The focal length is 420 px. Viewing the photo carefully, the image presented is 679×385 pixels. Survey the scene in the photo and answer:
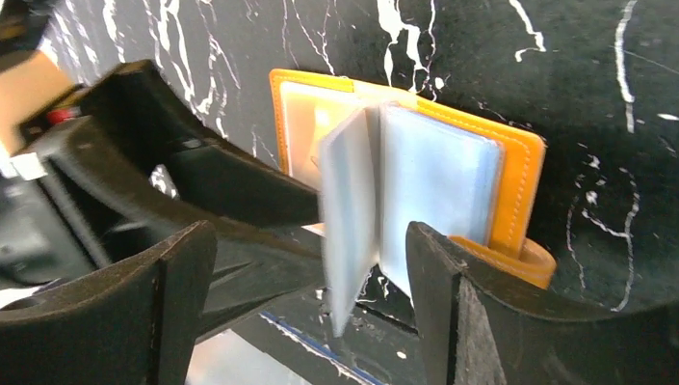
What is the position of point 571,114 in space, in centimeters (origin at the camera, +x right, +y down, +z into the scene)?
(8.2, -2.8, 14.7)

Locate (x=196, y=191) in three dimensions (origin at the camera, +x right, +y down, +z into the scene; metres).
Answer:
(-0.074, -0.001, 0.213)

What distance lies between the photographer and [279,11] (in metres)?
0.225

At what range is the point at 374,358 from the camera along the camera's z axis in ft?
0.982

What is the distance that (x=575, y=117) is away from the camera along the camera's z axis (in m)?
0.147

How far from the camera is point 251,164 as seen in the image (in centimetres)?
20.9

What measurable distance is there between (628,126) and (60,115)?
0.656 ft

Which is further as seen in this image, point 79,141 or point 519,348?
point 79,141

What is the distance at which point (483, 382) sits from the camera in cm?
8.0

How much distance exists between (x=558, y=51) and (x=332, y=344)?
266 millimetres

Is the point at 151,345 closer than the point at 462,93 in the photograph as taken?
Yes

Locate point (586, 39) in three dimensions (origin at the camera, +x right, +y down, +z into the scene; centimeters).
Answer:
(8.0, -5.0, 13.5)

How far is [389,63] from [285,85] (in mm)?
69

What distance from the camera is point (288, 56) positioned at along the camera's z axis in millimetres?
235

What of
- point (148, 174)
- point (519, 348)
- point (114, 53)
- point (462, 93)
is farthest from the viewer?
point (114, 53)

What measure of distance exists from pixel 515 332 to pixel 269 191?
0.540ft

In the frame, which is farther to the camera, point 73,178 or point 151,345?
point 73,178

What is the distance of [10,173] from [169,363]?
3.58 inches

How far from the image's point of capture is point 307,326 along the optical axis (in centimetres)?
35.1

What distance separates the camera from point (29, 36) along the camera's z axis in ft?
0.489

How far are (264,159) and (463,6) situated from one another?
0.577ft

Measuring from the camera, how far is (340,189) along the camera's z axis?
17.4 cm

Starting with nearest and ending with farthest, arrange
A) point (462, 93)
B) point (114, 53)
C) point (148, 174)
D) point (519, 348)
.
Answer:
point (519, 348) → point (462, 93) → point (148, 174) → point (114, 53)
